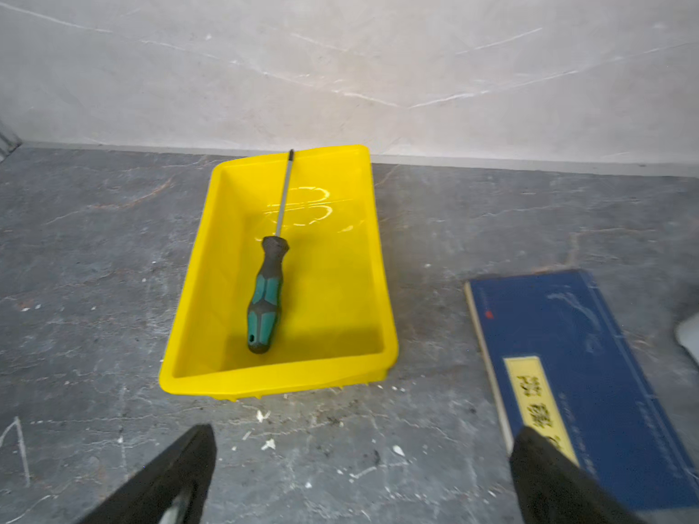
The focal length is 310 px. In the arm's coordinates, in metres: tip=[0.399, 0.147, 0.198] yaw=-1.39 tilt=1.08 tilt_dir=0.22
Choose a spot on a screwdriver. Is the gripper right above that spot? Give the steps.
Screwdriver: pixel (265, 308)
Going straight down, the gripper lands at: (378, 472)
Gap right in the image: about -0.107 m
Gap up in the image: about 0.127 m
Image right, in the arm's axes = (cos(yaw), sin(yaw)) = (cos(-1.39), sin(-1.39)) = (0.180, -0.984)
Image up, in the arm's axes = (-sin(yaw), cos(yaw)) = (0.984, 0.180)
Move = gap right * image right + gap up * image up = -0.107 * (0.180, -0.984) + 0.127 * (0.984, 0.180) = (0.106, 0.128) m
Target = tip + move = (0.399, 0.147) + (0.106, 0.128) = (0.505, 0.275) m
Distance to move = sqrt(0.106^2 + 0.128^2) = 0.166 m
Lined up (within 0.02 m)? 0.166 >= 0.02, so no
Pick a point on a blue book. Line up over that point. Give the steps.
Blue book: pixel (571, 386)
Going straight down, the gripper lands at: (378, 472)
Gap right in the image: about 0.168 m
Gap up in the image: about 0.056 m
Image right, in the arm's axes = (cos(yaw), sin(yaw)) = (cos(-1.39), sin(-1.39)) = (0.180, -0.984)
Image up, in the arm's axes = (-sin(yaw), cos(yaw)) = (0.984, 0.180)
Move = gap right * image right + gap up * image up = 0.168 * (0.180, -0.984) + 0.056 * (0.984, 0.180) = (0.085, -0.155) m
Target = tip + move = (0.399, 0.147) + (0.085, -0.155) = (0.484, -0.008) m
Distance to move = sqrt(0.085^2 + (-0.155)^2) = 0.177 m
Lined up to begin with (within 0.02 m)? 0.177 >= 0.02, so no
